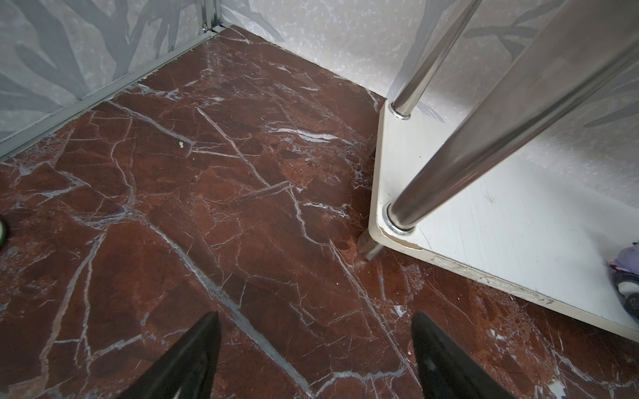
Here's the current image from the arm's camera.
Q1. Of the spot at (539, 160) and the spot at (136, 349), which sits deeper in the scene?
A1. The spot at (539, 160).

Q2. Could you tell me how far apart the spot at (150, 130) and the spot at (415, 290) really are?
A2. About 0.327 metres.

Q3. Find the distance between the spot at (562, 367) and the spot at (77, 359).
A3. About 0.425 metres.

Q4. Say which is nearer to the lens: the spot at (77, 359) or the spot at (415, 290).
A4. The spot at (77, 359).

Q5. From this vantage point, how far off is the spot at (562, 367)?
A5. About 0.234 metres.

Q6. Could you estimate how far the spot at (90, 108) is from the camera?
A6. About 0.239 metres.

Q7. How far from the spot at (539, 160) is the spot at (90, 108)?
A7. About 0.748 metres.

